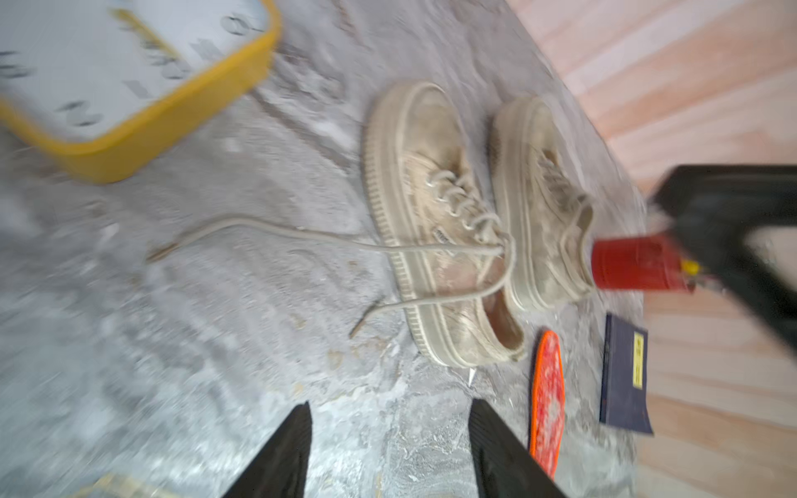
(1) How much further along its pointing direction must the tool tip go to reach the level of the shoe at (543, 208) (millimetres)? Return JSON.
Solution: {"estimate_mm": 235}
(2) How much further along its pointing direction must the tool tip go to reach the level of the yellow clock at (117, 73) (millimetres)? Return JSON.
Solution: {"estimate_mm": 102}
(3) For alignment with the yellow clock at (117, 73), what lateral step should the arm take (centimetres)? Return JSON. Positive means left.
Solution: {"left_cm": 13.8}
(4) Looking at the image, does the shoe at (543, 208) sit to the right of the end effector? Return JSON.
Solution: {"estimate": true}
